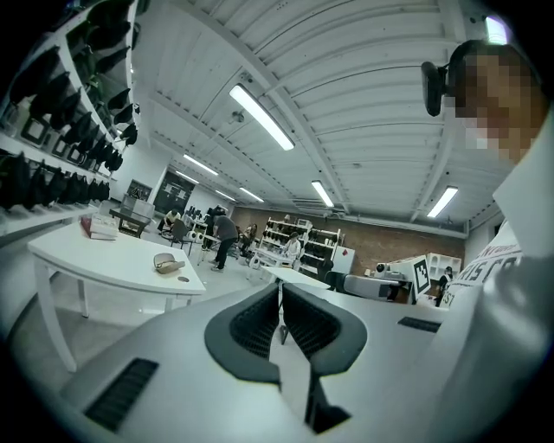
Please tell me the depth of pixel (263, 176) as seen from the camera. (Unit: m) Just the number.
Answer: 3.71
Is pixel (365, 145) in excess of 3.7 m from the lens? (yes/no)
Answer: no
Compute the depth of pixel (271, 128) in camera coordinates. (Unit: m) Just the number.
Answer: 1.63
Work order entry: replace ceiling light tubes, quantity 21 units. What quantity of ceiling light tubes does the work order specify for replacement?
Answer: The work order specifies 21 units.
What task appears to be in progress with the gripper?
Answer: No clear task; the gripper is not visibly handling an object.
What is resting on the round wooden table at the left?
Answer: The table is rectangular and white; a tan object and some other items rest on it.
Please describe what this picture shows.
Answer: A wide-angle view shows a dark two-fingered gripper in a large workshop-like room with white tables, stocked shelves, bright ceiling lights, several people in the background, and a person wearing a headset close by at the right.
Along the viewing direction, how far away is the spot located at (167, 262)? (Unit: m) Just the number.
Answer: 0.53
